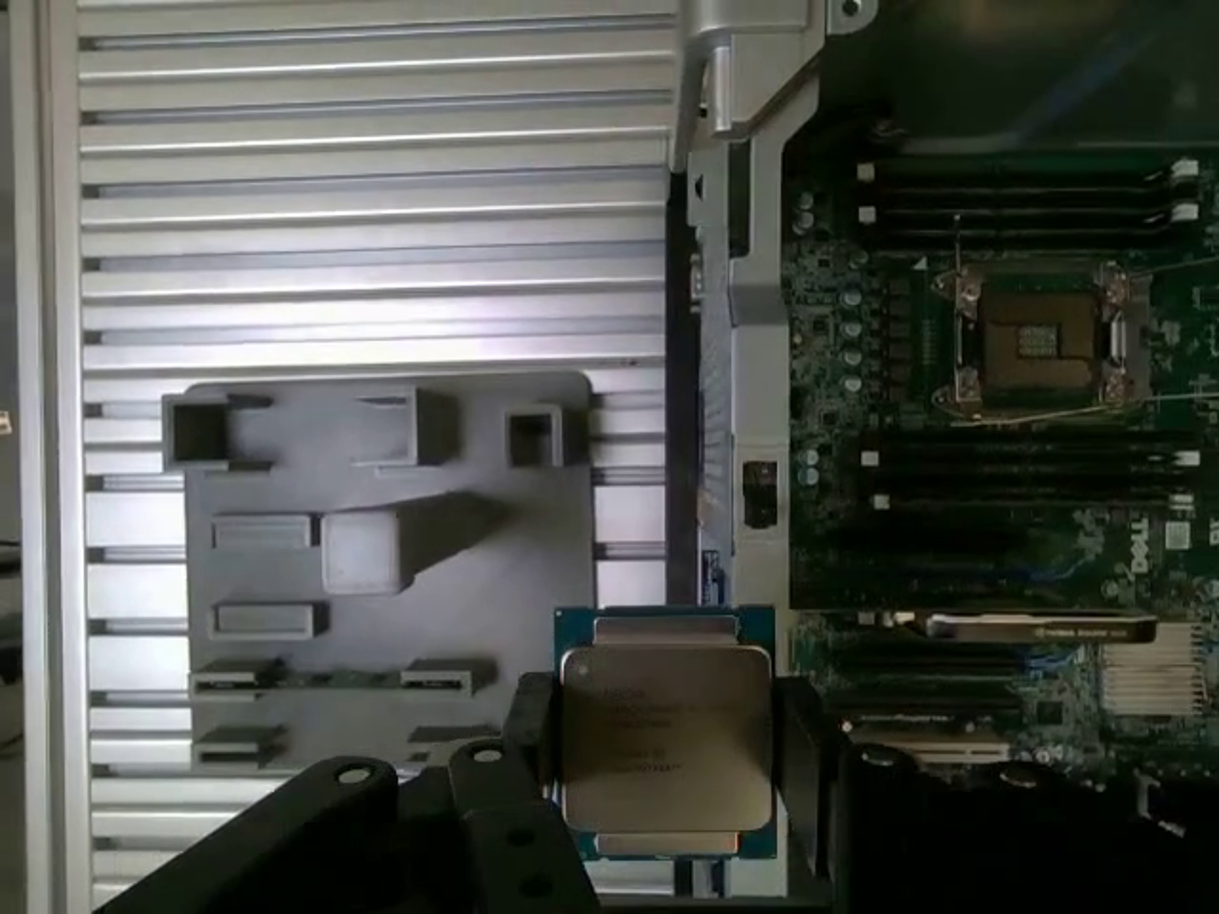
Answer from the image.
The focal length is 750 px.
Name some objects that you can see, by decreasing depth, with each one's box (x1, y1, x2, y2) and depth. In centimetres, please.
black RAM slot: [861, 156, 1196, 194], 36.5 cm
green computer motherboard: [783, 150, 1219, 779], 36.5 cm
black RAM slot: [878, 206, 1171, 234], 36.4 cm
black RAM slot: [865, 223, 1181, 251], 36.3 cm
black RAM slot: [861, 185, 1196, 211], 36.3 cm
black RAM slot: [874, 440, 1198, 467], 36.3 cm
black RAM slot: [861, 428, 1200, 459], 36.3 cm
black RAM slot: [861, 449, 1202, 480], 36.2 cm
black RAM slot: [869, 455, 1196, 486], 36.1 cm
black RAM slot: [865, 468, 1190, 499], 36.1 cm
CPU socket: [933, 261, 1150, 419], 36.0 cm
black RAM slot: [882, 486, 1177, 510], 35.8 cm
gray plastic tray: [164, 373, 594, 769], 25.2 cm

